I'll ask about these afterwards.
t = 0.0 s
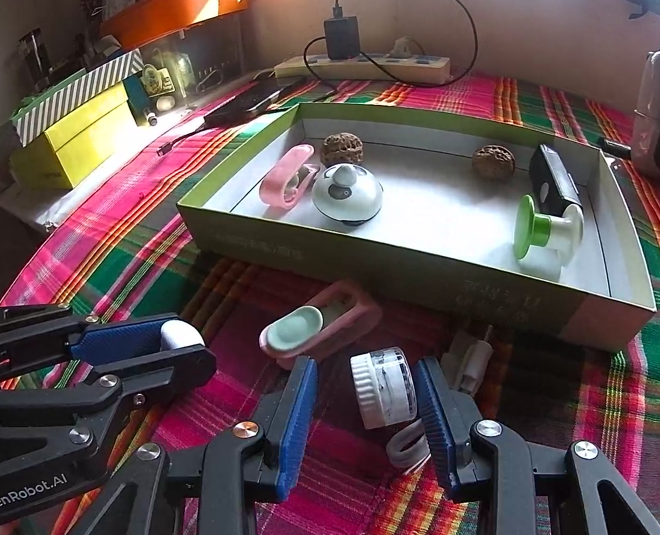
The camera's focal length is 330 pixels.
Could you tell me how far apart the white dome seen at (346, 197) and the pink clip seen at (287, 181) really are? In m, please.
0.040 metres
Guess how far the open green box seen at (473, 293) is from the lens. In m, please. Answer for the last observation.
0.123 metres
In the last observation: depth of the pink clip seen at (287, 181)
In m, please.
0.195 metres
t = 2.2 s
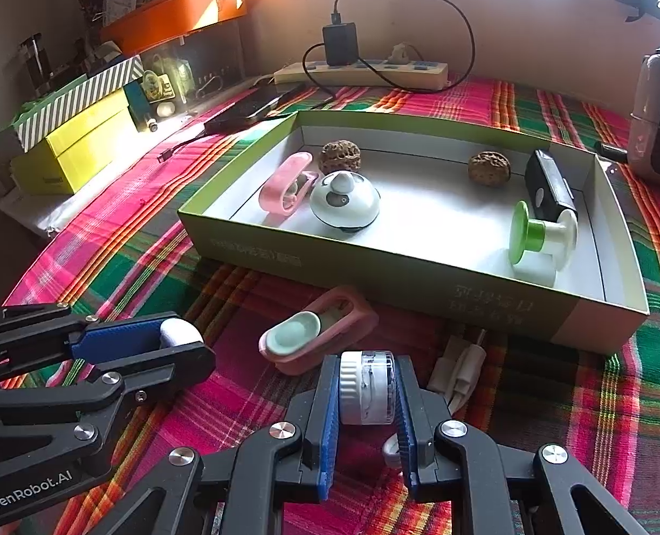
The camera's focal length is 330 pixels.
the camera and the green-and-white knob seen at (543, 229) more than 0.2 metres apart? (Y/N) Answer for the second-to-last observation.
N
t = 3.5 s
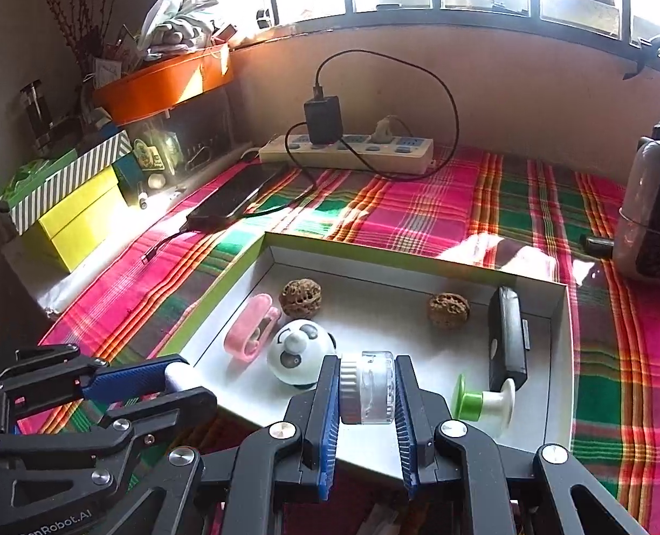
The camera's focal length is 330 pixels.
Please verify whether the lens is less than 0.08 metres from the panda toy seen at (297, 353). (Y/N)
N
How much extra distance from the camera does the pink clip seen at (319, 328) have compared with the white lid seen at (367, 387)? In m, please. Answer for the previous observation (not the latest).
0.027 metres
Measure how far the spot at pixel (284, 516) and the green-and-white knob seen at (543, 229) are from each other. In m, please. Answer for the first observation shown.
0.169 metres
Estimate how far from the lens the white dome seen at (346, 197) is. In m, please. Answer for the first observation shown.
0.181 metres
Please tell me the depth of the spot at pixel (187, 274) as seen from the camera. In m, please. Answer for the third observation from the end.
0.187 metres
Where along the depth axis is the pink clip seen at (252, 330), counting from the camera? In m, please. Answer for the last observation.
0.213 metres
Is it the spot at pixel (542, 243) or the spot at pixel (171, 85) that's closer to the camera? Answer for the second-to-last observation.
the spot at pixel (542, 243)
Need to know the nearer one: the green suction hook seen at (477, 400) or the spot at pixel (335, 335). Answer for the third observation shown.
the green suction hook seen at (477, 400)
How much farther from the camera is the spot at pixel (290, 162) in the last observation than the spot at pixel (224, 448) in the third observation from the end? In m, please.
0.402 metres
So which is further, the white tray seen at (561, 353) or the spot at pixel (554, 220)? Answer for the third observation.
the spot at pixel (554, 220)
